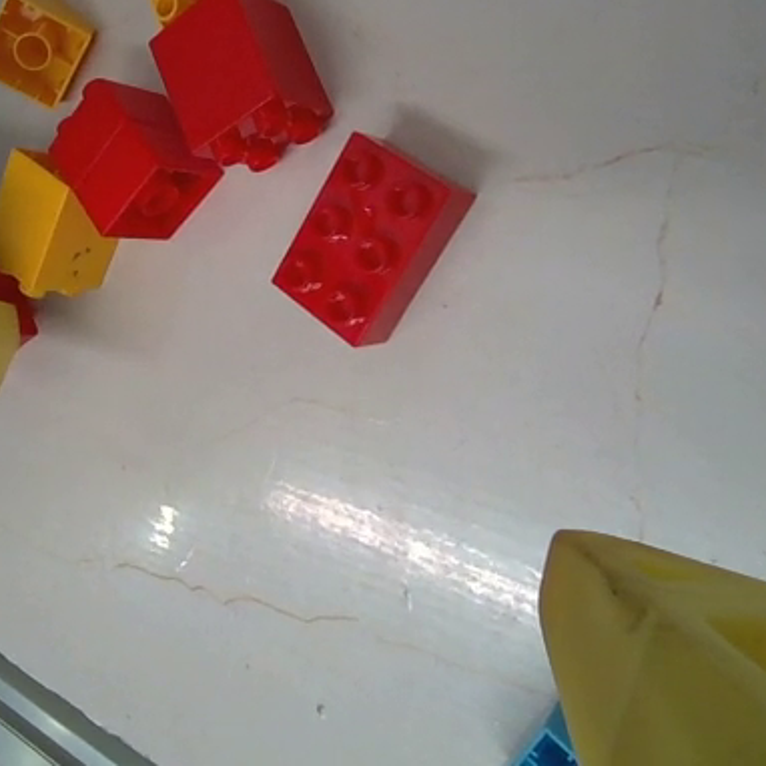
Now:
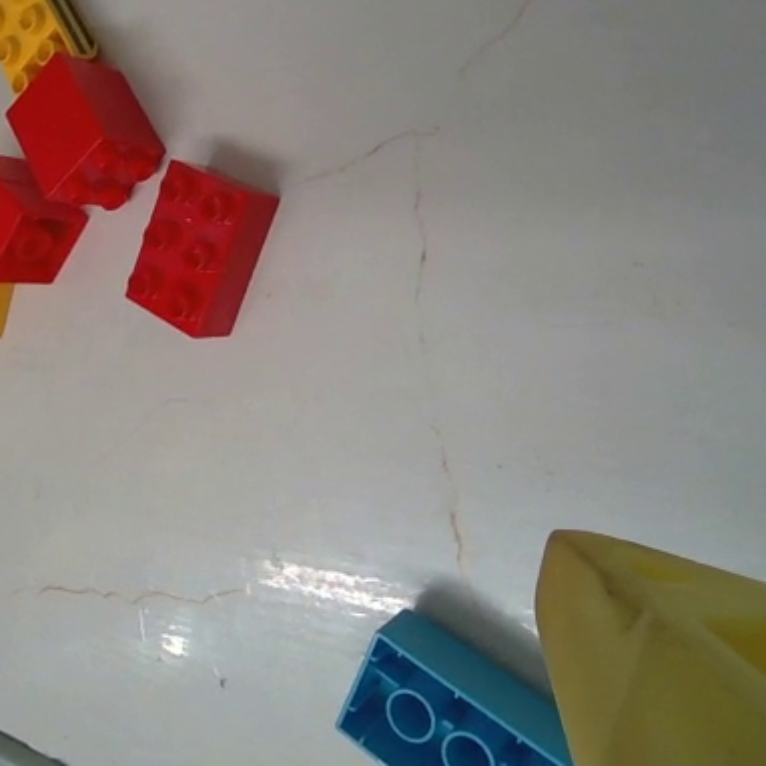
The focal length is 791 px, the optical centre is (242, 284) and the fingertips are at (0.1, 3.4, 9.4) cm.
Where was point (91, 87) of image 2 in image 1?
[256, 24]
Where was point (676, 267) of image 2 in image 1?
out of view
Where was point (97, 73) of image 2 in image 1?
[260, 5]
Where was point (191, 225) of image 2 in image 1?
[369, 216]
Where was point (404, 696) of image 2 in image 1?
out of view
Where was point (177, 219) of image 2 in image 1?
[351, 206]
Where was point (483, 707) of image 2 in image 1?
out of view
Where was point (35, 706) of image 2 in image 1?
[96, 681]
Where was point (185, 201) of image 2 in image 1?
[366, 187]
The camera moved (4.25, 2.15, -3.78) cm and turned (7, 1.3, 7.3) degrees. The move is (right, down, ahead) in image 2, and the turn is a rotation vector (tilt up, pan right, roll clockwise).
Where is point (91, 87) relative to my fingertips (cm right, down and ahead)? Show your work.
Match in image 1: (256, 24)
Lens distortion: small
Without the rotation = (256, 24) rotated by (-7, -1.3, -7.3) degrees = (212, 129)
Disparity in x = 212 − 91 = 121 px
Pixels from centre = 212 − 242 = -30 px
Depth = (focal length × move right − pixels from centre × move ahead) ÷ disparity = (791 × 4.25 − (-30) × (-3.78)) ÷ 121 = (3361.75 − 113.4) ÷ 121 = 3248.35 ÷ 121 = 26.8 cm
Right of the camera = (x − centre x) × depth ÷ focal length = (91 − 242) × 26.8 ÷ 791 = -5.1 cm
Down from the camera = (y − centre y) × depth ÷ focal length = (87 − 284) × 26.8 ÷ 791 = -6.7 cm
From the fingertips = (right, down, depth) − fingertips = (-5.1, -6.7, 26.8) − (0.1, 3.4, 9.4) = (-5.2, -10.1, 17.4) cm
Between the fingers? no
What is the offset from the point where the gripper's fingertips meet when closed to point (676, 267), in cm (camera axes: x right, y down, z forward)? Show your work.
Match in image 1: out of view, so can't triangulate
Depth ≈ 18.4 cm
Right of the camera = (x − centre x) × depth ÷ focal length = (676 − 242) × 18.4 ÷ 791 = 10.1 cm
Down from the camera = (y − centre y) × depth ÷ focal length = (267 − 284) × 18.4 ÷ 791 = -0.4 cm
From the fingertips = (right, down, depth) − fingertips = (10.1, -0.4, 18.4) − (0.1, 3.4, 9.4) = (10.0, -3.8, 9.0) cm
Between the fingers? no
